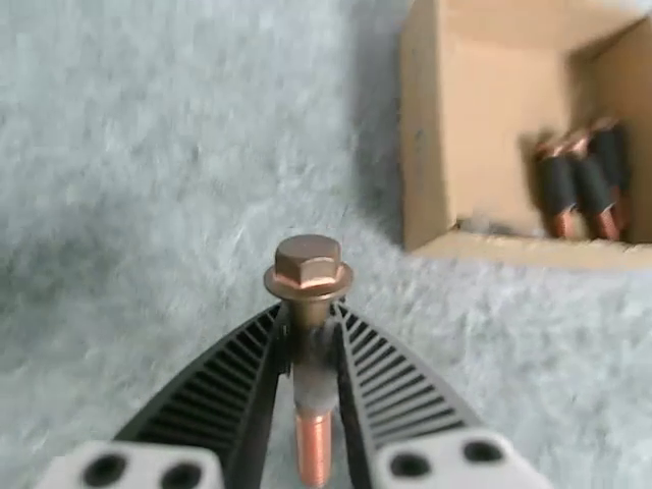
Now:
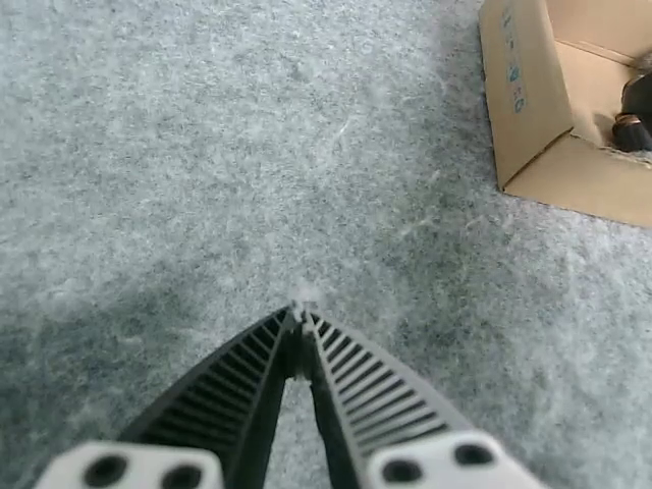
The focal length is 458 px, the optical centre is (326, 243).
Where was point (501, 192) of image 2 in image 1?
[408, 254]
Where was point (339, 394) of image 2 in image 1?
on the gripper
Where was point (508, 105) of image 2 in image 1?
[413, 166]
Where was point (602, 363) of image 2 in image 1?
[490, 419]
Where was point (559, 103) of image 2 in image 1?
[444, 195]
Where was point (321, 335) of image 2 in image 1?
on the gripper
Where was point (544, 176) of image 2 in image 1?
[440, 250]
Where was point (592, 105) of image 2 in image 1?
[516, 127]
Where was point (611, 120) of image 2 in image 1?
[535, 142]
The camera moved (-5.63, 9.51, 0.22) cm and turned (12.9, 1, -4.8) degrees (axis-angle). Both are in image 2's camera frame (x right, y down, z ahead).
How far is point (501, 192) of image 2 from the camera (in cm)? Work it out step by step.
Same point in image 1: (408, 254)
Lens distortion: small
Corrected for the turn = (408, 254) rotated by (-12.9, -1, 4.8) degrees = (397, 366)
Parallax in y = 366 - 192 = 174 px
Pixels from centre = 366 - 243 = 123 px
Depth = (focal length * move down - pixels from centre * move ahead) / parallax = (458 * 9.51 - 123 * 0.22) / 174 = (4355.58 - 27.06) / 174 = 4328.52 / 174 = 24.9 cm
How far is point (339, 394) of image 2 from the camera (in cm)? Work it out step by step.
Same point in image 1: it moves with the camera, so can't triangulate
Depth ≈ 9.3 cm
